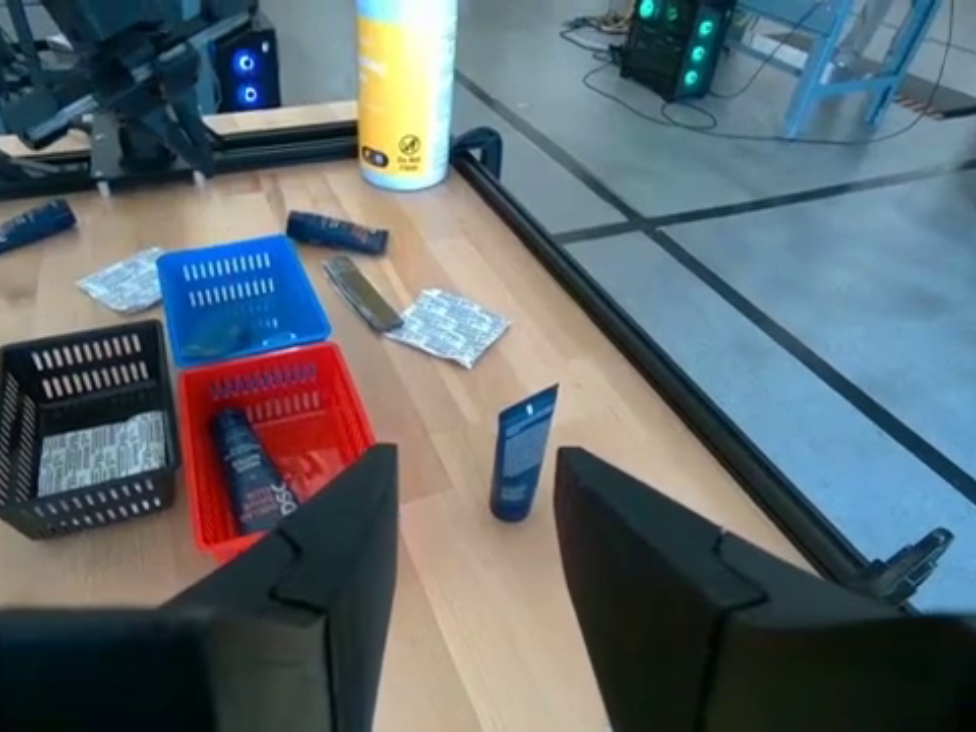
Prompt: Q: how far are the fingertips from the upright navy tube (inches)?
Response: Around 11.9 in, I'd say.

